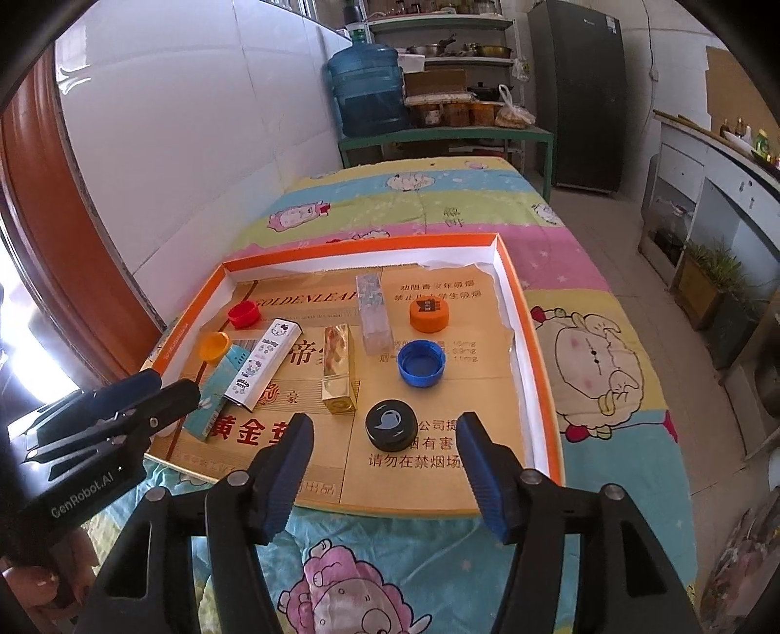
Operator: Find the true width of the black cap at (391,421).
A. 29 mm
B. 19 mm
Robot: A. 29 mm
Operator: Tell me the distance between the camera and the black cap at (391,421).
A. 164 mm
B. 317 mm
Robot: A. 164 mm
Operator: How far away does the cartoon-print cloth sit from the point where this was shot?
A. 32 mm
B. 229 mm
C. 119 mm
D. 62 mm
Robot: C. 119 mm
